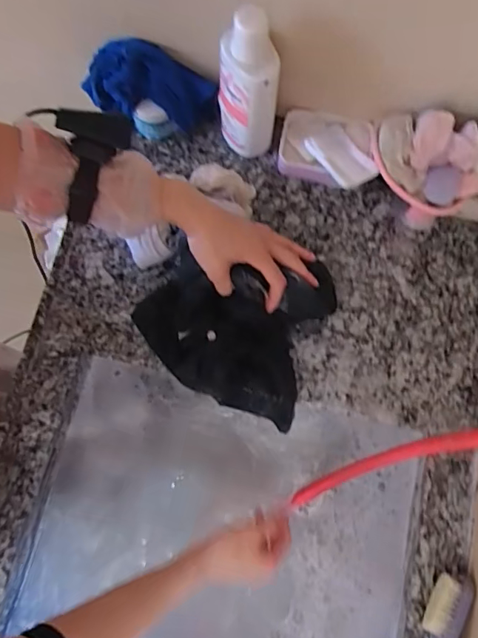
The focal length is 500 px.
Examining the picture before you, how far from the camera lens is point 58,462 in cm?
75.1

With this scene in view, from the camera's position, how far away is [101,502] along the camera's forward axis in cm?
74.0

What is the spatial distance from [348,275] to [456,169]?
19.2 centimetres

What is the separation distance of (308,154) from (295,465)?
0.450 m

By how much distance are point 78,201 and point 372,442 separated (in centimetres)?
52.6

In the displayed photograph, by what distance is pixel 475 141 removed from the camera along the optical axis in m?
0.620

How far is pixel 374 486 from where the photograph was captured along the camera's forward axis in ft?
2.447

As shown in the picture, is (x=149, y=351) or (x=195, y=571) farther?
(x=149, y=351)

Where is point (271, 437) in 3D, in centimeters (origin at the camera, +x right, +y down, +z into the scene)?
(4.9, 17.8, 75.5)

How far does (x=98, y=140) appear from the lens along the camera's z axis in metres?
0.481

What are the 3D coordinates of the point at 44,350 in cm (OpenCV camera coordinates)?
(-25.7, 4.1, 66.0)

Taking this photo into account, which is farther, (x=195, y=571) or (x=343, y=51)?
(x=343, y=51)

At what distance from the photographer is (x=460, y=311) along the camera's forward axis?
0.682 metres

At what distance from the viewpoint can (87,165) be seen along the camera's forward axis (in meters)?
0.479

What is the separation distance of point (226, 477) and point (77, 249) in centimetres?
38.5

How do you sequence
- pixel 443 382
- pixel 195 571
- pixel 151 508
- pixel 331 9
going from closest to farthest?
1. pixel 195 571
2. pixel 331 9
3. pixel 443 382
4. pixel 151 508

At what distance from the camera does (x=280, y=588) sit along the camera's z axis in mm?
706

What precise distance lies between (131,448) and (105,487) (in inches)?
2.65

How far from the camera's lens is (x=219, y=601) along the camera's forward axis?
705 mm

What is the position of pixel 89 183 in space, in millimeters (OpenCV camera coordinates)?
(-145, -131, 484)

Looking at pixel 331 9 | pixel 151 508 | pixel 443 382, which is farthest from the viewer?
pixel 151 508

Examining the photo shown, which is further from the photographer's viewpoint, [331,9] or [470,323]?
[470,323]

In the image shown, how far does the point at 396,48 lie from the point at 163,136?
0.328 m
